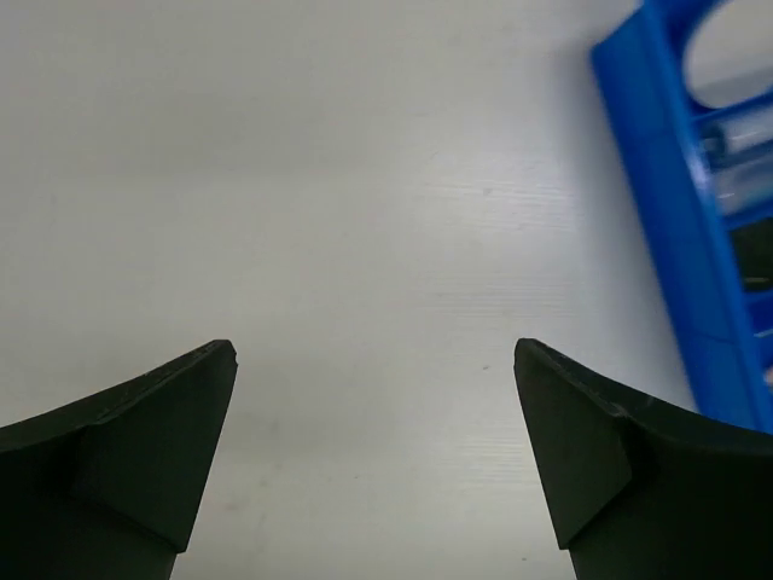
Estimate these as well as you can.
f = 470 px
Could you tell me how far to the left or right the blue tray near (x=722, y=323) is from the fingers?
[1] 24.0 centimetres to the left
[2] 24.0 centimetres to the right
2
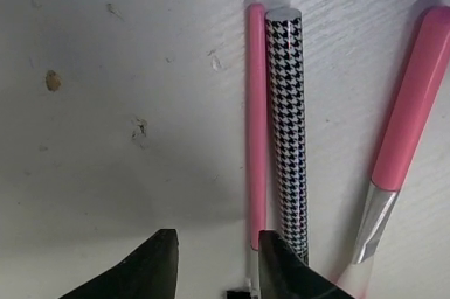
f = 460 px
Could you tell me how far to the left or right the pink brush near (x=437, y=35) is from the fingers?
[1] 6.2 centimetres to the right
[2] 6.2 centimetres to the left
1
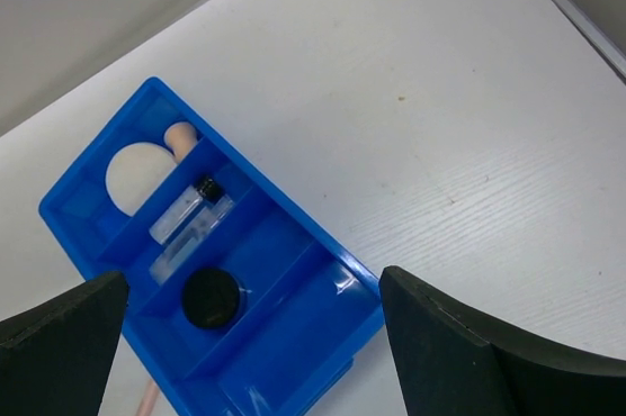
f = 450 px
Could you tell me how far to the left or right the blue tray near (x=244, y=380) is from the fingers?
1.7 centimetres to the left
